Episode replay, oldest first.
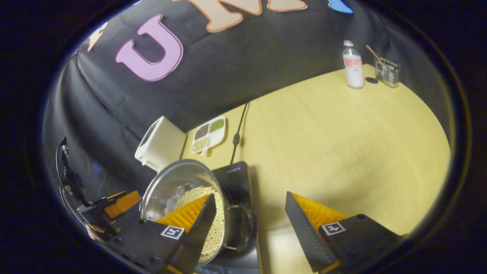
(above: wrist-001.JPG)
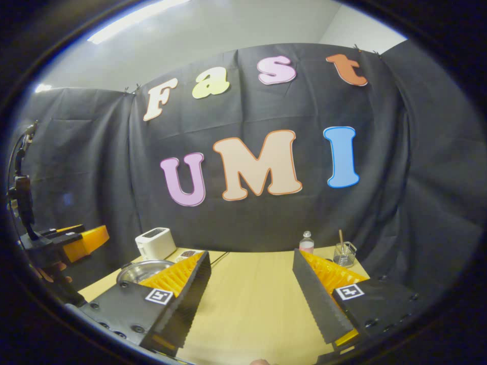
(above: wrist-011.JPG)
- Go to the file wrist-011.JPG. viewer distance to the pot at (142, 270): 48 centimetres
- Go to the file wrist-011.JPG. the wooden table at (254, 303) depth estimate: 39 centimetres
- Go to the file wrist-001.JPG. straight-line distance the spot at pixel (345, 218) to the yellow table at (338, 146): 23 centimetres
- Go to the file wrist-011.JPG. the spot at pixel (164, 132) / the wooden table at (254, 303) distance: 100 centimetres
